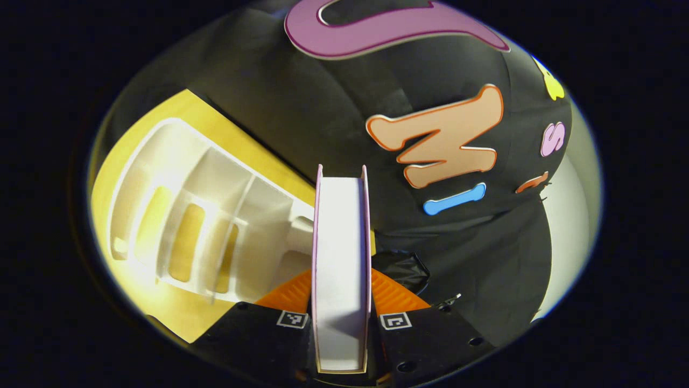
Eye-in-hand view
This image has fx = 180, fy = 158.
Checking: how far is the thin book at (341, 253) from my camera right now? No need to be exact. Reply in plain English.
109mm, roughly.

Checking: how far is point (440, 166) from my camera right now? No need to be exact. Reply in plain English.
402mm, roughly.

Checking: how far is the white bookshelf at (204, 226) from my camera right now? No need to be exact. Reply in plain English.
251mm, roughly.

